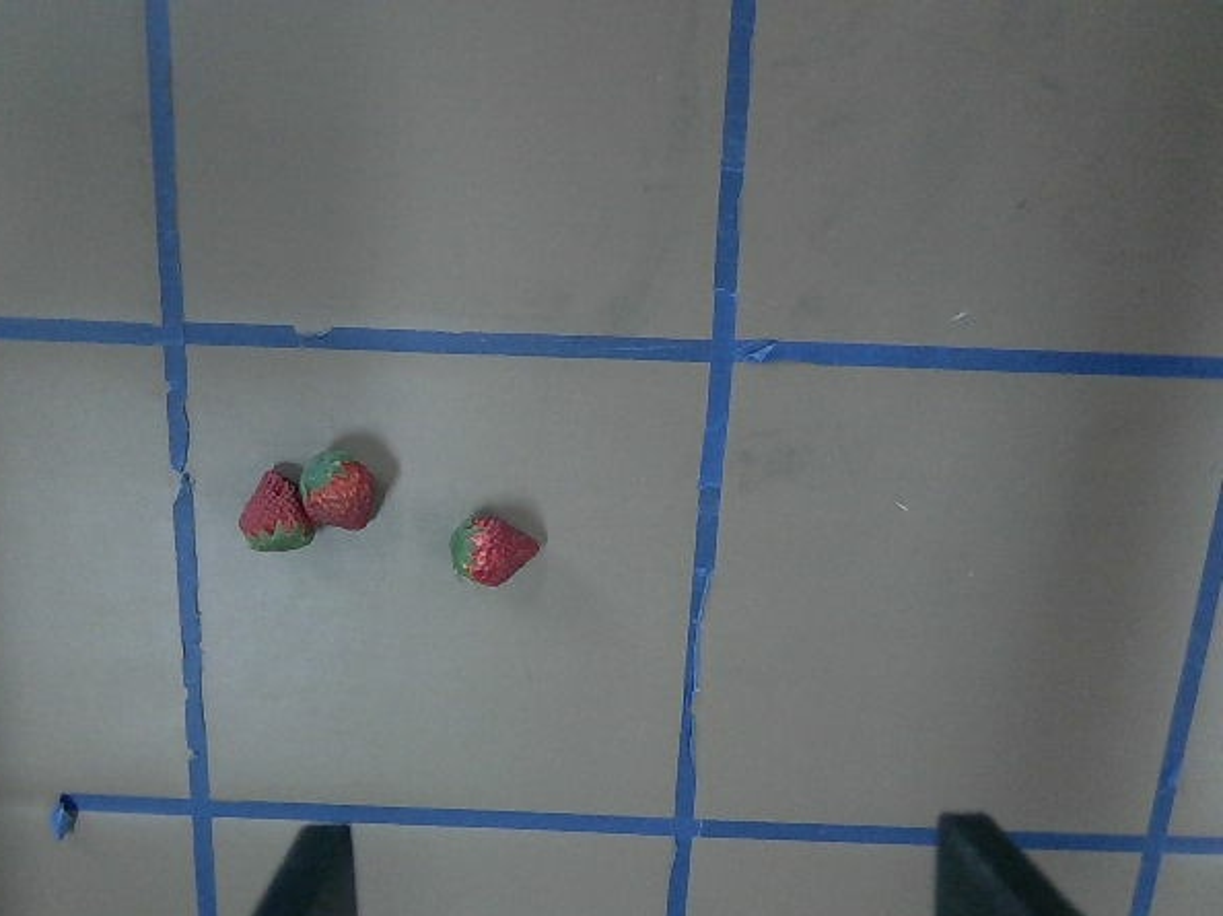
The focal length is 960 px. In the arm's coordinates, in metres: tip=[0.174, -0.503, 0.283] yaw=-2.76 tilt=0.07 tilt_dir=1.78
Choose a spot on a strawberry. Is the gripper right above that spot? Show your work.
Strawberry: pixel (488, 550)
Spot straight below the gripper: (607, 515)
Offset right in the image ≈ -0.051 m
Offset up in the image ≈ -0.010 m
Image right, in the arm's axes = (cos(yaw), sin(yaw)) = (cos(-2.76), sin(-2.76)) = (-0.928, -0.372)
Image up, in the arm's axes = (-sin(yaw), cos(yaw)) = (0.372, -0.928)
Move = offset right × image right + offset up × image up = -0.051 × (-0.928, -0.372) + (-0.010) × (0.372, -0.928) = (0.044, 0.028) m
Target = tip + move = (0.174, -0.503) + (0.044, 0.028) = (0.218, -0.475) m
Length of the move = √(0.044² + 0.028²) = 0.052 m
Lined up (within 0.02 m)? 0.052 ≥ 0.02, so no
